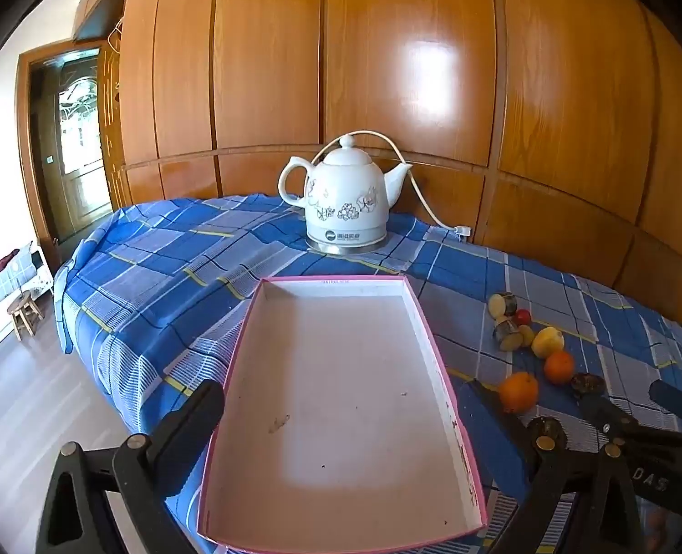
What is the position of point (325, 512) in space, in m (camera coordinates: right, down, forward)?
(-0.011, 0.163, 0.143)

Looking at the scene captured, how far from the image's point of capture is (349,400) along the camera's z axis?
0.754ft

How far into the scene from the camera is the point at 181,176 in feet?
2.868

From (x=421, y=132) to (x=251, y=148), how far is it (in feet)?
1.514

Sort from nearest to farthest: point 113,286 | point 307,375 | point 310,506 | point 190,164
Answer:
point 310,506, point 307,375, point 113,286, point 190,164

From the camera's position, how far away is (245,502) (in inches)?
5.68

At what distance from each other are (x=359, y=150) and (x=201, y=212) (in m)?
0.489

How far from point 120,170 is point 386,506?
1671mm

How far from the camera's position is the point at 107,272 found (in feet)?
1.446

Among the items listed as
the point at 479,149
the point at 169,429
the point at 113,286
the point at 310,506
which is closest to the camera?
the point at 169,429

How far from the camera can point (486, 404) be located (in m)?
0.081

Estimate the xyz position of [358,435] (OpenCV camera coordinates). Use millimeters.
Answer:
(14, 127, 200)

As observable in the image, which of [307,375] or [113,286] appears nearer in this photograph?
[307,375]

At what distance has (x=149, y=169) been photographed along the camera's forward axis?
941 millimetres

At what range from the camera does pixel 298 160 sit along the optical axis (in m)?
0.461

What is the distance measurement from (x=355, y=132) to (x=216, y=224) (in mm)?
386

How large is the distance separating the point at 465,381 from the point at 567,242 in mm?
459

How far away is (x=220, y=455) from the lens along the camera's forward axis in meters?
0.166

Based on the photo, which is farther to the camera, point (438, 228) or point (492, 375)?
point (438, 228)

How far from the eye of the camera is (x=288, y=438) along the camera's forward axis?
7.71 inches

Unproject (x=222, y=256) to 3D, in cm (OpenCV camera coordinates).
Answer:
(-20.3, -3.8, 45.0)

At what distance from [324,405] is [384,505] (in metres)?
0.103

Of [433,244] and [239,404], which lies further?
[433,244]
